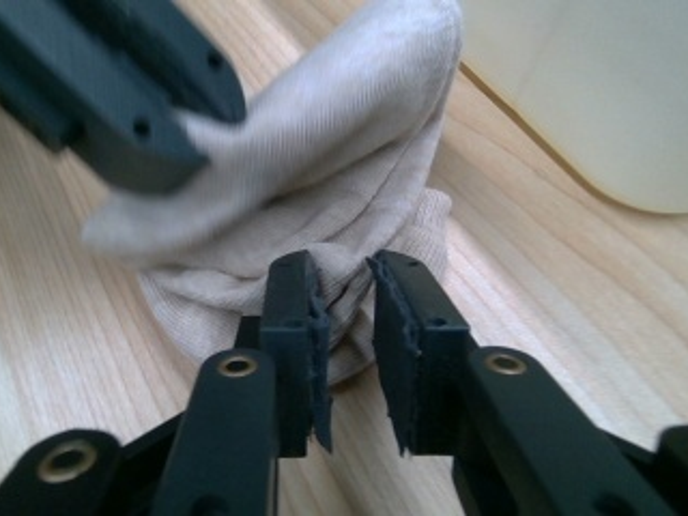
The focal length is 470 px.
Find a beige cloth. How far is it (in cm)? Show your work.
Position in the image: (310, 183)
Edge pixels: (178, 345), (459, 38)
Size in the image = √((459 − 178)² + (345 − 38)²) = 416 px
Real size ≈ 8.6 cm
Depth = focal length × real size / size in the image = 470 × 8.6 / 416 = 9.7 cm
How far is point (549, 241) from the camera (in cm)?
12.9
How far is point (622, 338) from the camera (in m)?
0.117
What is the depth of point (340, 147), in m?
0.091
